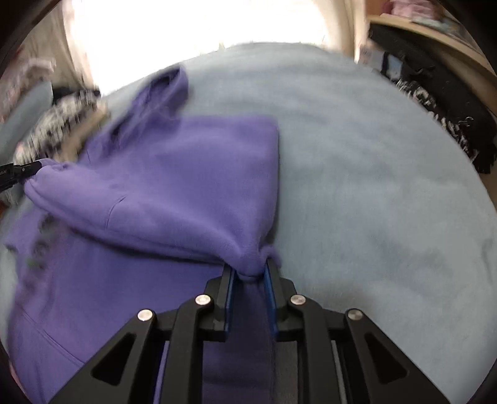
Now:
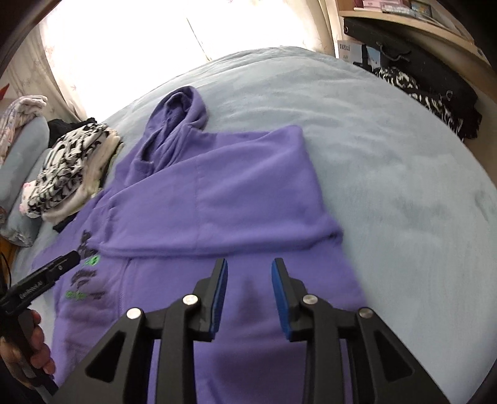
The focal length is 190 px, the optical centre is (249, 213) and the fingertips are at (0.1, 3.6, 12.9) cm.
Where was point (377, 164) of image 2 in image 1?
[360, 178]
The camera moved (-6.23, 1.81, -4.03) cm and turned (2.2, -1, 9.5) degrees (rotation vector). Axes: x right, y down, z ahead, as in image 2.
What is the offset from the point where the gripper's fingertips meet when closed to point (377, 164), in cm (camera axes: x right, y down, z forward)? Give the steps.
Same point in image 1: (360, 178)
Lens distortion: too large to triangulate
Depth by eye: about 20.8 cm
Right of the camera: about 17.3 cm
Down from the camera: about -6.6 cm
From the fingertips = (right, down, depth) - fingertips = (17.3, -6.6, 20.8) - (0.1, 3.6, 12.9) = (17.2, -10.2, 7.9) cm
If I closed now, would that point be between the fingertips? no
